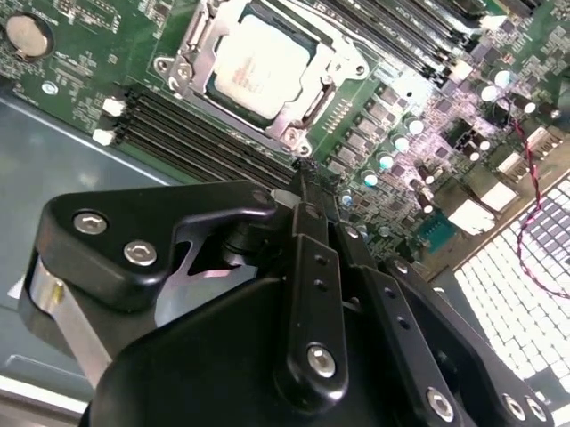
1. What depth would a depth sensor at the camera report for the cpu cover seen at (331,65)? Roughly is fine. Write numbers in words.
Nineteen centimetres
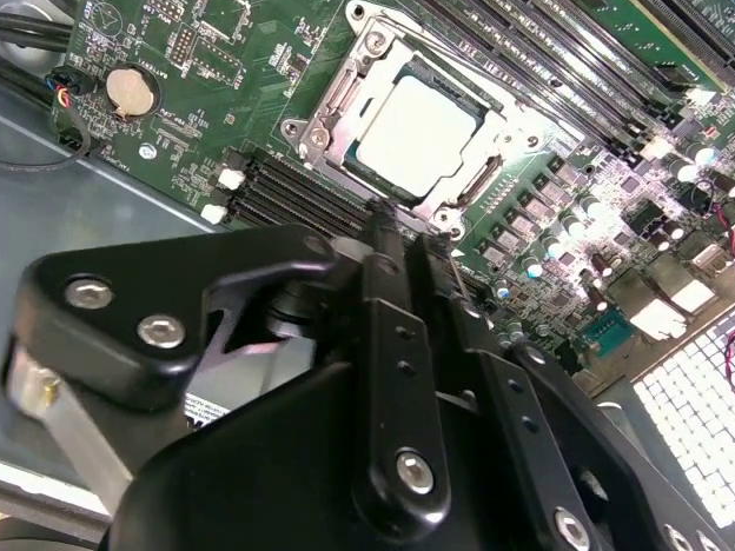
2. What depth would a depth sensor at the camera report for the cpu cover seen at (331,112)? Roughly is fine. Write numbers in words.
Twenty centimetres
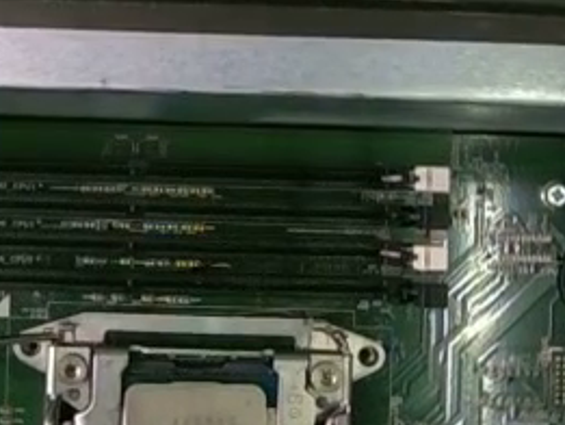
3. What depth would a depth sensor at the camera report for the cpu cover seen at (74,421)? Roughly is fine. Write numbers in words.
Twenty-three centimetres
